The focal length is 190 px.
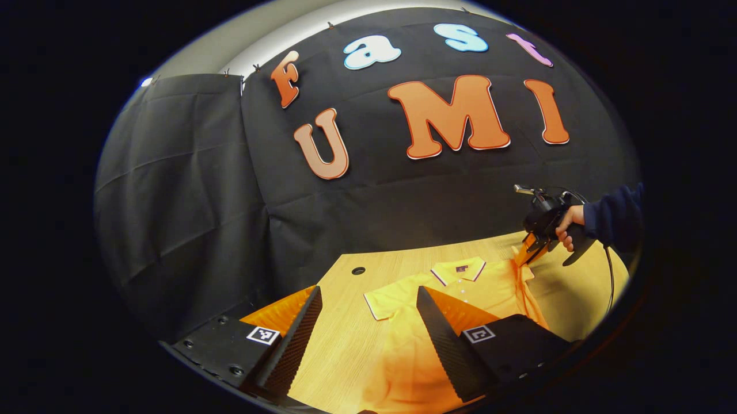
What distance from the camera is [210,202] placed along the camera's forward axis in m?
0.650

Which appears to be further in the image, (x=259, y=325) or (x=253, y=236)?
(x=253, y=236)

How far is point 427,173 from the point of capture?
2.073 ft

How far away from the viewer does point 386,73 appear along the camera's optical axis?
1.671 feet

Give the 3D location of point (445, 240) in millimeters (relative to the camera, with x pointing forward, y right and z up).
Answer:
(711, 324, -131)

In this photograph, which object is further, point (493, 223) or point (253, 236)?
point (253, 236)

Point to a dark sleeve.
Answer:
[613, 222]

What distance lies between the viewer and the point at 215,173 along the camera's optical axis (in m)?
0.682

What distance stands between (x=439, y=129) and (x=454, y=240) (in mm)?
494

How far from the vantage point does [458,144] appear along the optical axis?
54.3cm

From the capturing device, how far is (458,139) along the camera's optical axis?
21.14 inches

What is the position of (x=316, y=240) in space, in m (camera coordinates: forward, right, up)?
(0.908, -0.258, -0.160)

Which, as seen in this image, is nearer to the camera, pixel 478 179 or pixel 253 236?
pixel 478 179

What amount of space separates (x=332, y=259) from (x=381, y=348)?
66.1 cm

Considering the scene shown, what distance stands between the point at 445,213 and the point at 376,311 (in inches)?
18.64

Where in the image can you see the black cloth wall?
(190, 190)

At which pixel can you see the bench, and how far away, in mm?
[345,345], 334 mm

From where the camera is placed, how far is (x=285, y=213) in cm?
91.6

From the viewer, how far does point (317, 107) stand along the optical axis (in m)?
0.650

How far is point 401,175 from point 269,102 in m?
0.819

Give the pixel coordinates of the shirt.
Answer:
(402, 356)
